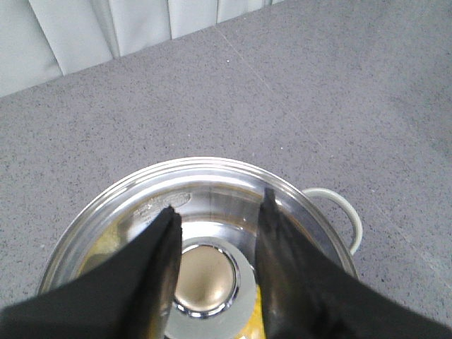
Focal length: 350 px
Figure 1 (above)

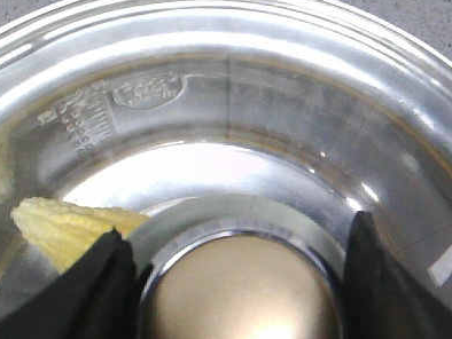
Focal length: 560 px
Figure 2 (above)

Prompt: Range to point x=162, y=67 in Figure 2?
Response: 211 mm

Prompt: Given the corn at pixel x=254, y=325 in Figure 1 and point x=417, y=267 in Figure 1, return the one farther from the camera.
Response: point x=417, y=267 in Figure 1

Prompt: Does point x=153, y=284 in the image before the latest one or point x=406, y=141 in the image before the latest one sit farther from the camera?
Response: point x=406, y=141 in the image before the latest one

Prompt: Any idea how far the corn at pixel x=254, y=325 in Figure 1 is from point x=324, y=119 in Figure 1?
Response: 377 mm

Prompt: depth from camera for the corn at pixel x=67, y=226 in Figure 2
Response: 226 mm

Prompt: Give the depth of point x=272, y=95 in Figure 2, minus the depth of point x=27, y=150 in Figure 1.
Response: -255 mm

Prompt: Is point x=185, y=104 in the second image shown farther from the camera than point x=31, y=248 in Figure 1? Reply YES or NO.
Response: NO

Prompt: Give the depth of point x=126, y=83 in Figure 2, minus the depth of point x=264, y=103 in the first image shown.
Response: -330 mm

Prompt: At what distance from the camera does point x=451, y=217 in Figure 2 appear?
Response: 201 mm

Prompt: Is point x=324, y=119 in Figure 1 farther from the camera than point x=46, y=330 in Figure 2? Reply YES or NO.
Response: YES

